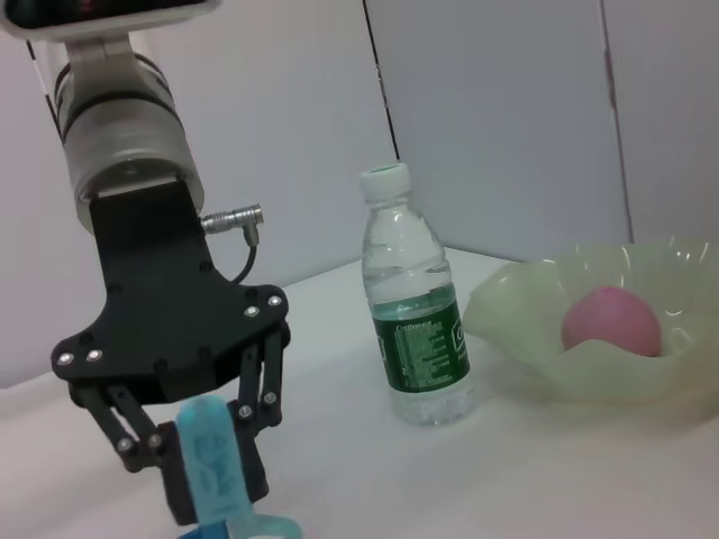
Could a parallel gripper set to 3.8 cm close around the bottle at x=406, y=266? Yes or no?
no

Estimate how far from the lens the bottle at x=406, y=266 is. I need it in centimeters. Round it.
The depth is 44 cm.

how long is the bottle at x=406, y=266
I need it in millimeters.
Somewhere around 177 mm.

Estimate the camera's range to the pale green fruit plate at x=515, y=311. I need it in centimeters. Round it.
Maybe 55 cm.

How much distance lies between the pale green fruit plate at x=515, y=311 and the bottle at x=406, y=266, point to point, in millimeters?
Approximately 145 mm.

